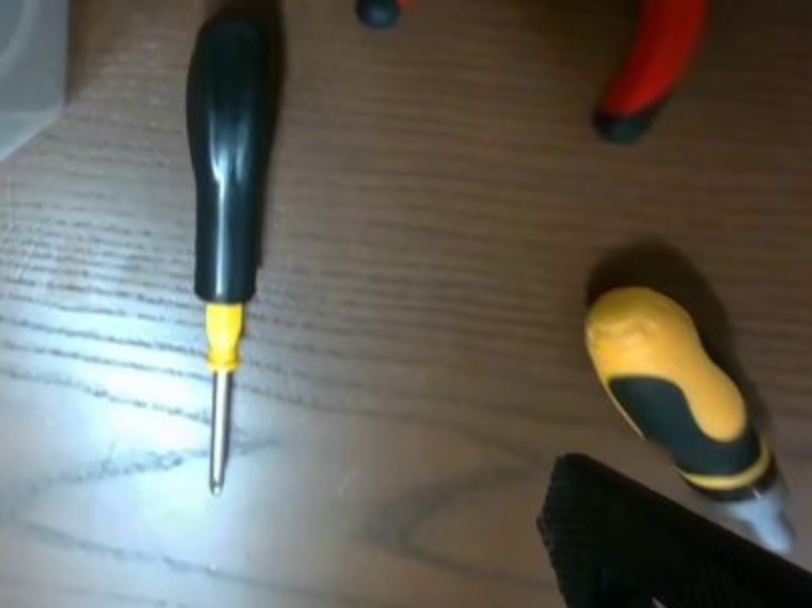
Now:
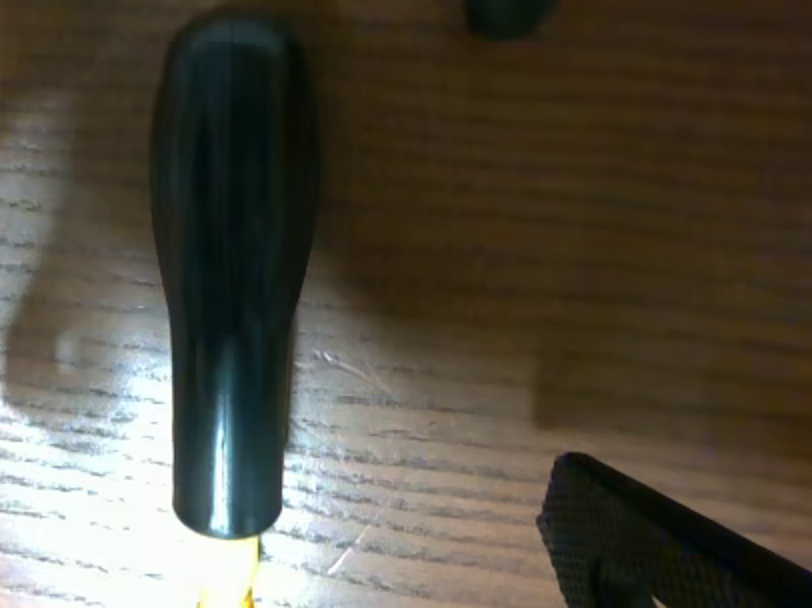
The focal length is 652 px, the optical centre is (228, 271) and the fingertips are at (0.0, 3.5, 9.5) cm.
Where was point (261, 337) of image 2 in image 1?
[246, 191]
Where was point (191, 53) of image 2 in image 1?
[211, 38]
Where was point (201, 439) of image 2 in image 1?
[211, 239]
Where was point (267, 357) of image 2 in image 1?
[249, 202]
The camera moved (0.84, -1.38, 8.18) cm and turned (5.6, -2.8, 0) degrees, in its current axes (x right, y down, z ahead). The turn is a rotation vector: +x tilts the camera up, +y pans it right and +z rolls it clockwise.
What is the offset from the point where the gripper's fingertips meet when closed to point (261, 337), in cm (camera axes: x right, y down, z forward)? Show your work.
Same point in image 1: (246, 191)
Lens distortion: small
Corrected for the turn = (246, 191) rotated by (-5.6, 2.8, 0) degrees = (278, 255)
Shift in y = 255 − 337 = -82 px
Pixels from centre = 255 − 271 = -16 px
Depth = (focal length × move down − pixels from centre × move ahead) ÷ shift = (652 × (-1.38) − (-16) × 8.18) ÷ (-82) = (-899.76 − (-130.88)) ÷ (-82) = -768.88 ÷ (-82) = 9.4 cm
Right of the camera = (x − centre x) × depth ÷ focal length = (261 − 228) × 9.4 ÷ 652 = 0.5 cm
Down from the camera = (y − centre y) × depth ÷ focal length = (337 − 271) × 9.4 ÷ 652 = 1.0 cm
From the fingertips = (right, down, depth) − fingertips = (0.5, 1.0, 9.4) − (0.0, 3.5, 9.5) = (0.5, -2.5, -0.1) cm
Would the fingertips close on that exact spot? no
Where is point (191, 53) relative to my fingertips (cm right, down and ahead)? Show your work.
Same point in image 1: (211, 38)
Lens distortion: small
Corrected for the turn = (211, 38) rotated by (-5.6, 2.8, 0) degrees = (243, 108)
Shift in y = 108 − 53 = 55 px
Pixels from centre = 108 − 271 = -163 px
Depth = (focal length × move down − pixels from centre × move ahead) ÷ shift = (652 × (-1.38) − (-163) × 8.18) ÷ 55 = (-899.76 − (-1333.34)) ÷ 55 = 433.58 ÷ 55 = 7.9 cm
Right of the camera = (x − centre x) × depth ÷ focal length = (191 − 228) × 7.9 ÷ 652 = -0.4 cm
Down from the camera = (y − centre y) × depth ÷ focal length = (53 − 271) × 7.9 ÷ 652 = -2.6 cm
From the fingertips = (right, down, depth) − fingertips = (-0.4, -2.6, 7.9) − (0.0, 3.5, 9.5) = (-0.4, -6.1, -1.6) cm
Would the fingertips close on that exact spot? no
